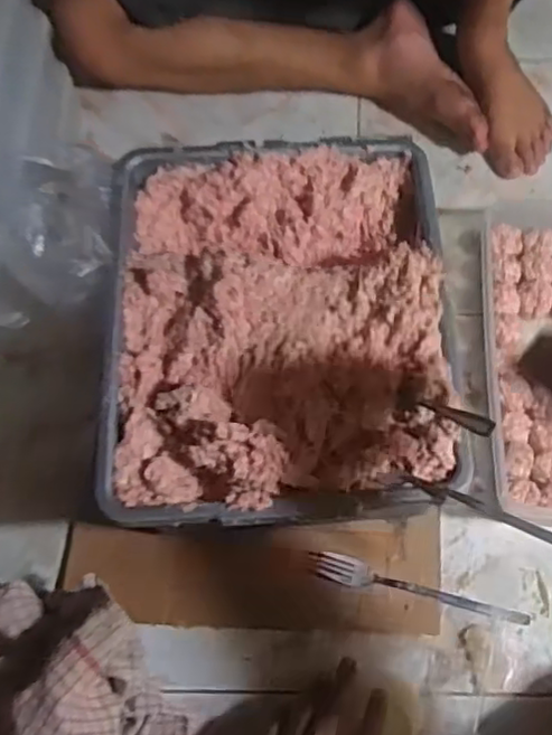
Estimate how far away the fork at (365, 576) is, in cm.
66.2
